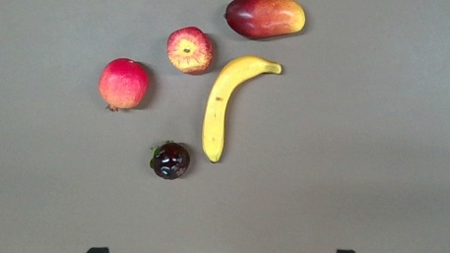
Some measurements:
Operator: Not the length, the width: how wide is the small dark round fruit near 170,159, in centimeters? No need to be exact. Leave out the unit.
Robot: 6
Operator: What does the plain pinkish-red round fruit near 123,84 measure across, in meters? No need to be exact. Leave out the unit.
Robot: 0.07
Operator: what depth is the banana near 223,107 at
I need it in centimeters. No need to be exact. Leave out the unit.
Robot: 60
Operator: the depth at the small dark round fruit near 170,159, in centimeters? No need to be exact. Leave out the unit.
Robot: 61
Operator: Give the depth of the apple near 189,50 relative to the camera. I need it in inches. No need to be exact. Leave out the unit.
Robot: 23
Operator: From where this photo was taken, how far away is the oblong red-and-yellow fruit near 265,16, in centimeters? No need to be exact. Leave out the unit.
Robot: 57
